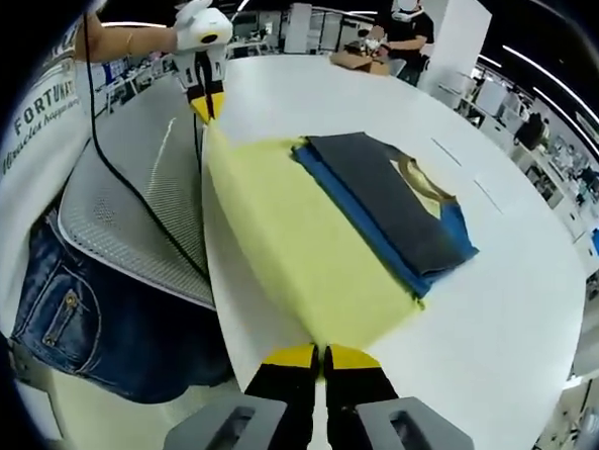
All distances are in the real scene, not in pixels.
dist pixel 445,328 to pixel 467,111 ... 293.9 centimeters
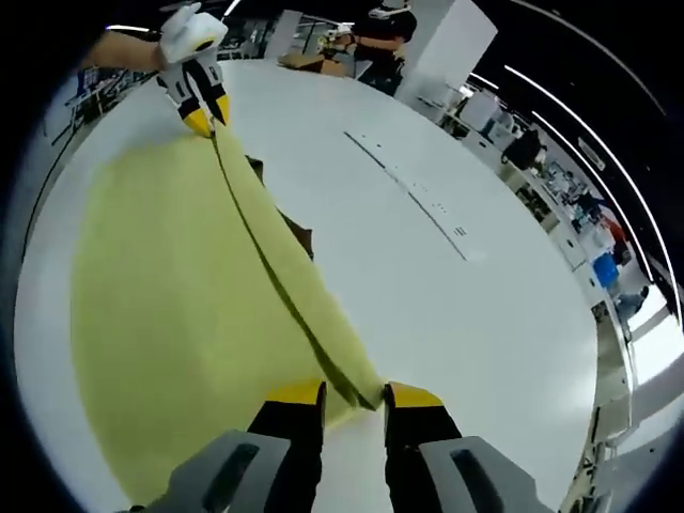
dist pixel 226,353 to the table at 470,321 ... 20.1 centimeters
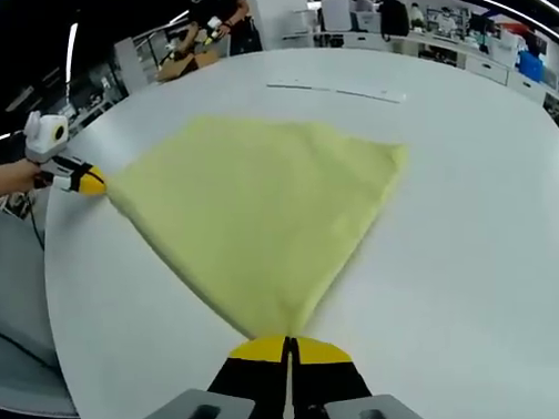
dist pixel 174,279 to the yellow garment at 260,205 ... 9.0 centimeters
